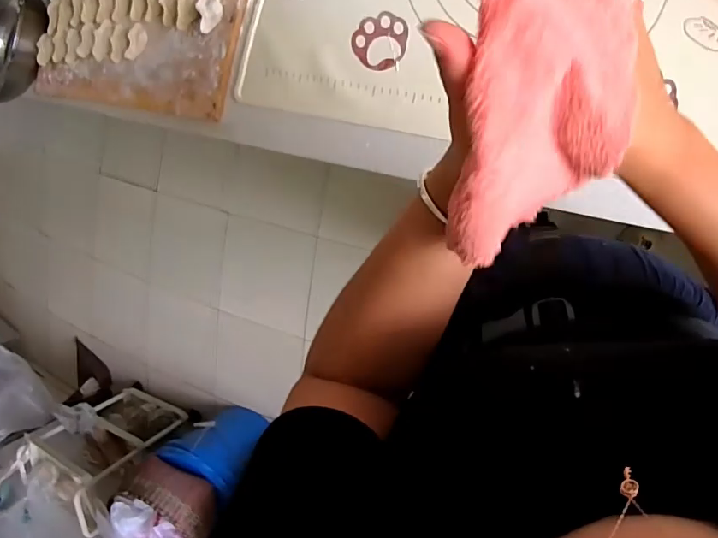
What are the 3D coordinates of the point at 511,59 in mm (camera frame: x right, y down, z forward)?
(58, -82, 188)

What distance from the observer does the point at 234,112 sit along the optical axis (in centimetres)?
65.3

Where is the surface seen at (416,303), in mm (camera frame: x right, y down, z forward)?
(34, 21, 317)

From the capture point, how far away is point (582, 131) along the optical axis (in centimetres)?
22.1

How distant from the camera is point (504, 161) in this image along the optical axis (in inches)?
8.49

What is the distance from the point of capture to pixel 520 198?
24.3 centimetres

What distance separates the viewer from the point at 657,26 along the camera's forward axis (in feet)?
1.555

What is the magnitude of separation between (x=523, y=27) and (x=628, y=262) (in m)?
0.292

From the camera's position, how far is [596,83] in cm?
20.2

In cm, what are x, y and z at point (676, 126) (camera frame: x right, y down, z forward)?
(16.6, -7.4, 23.4)

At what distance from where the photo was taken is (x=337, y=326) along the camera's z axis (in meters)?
0.353

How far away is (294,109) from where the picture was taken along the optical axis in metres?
0.619

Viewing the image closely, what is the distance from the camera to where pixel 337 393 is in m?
0.329
